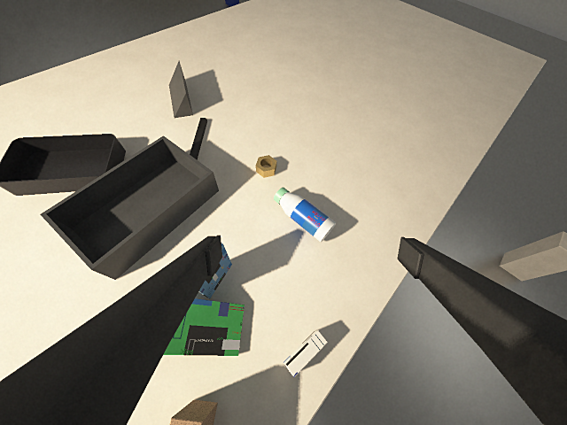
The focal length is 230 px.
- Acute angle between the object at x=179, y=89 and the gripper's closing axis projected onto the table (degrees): 71
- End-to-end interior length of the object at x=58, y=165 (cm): 17.3
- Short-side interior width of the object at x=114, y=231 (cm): 11.9
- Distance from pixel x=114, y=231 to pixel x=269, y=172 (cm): 28.9
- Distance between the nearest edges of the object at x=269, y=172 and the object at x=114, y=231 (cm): 8.5
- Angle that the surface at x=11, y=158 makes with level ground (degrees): 90
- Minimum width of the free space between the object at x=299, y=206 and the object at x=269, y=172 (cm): 5.1
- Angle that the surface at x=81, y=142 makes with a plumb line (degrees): 0
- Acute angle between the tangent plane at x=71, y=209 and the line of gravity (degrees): 0
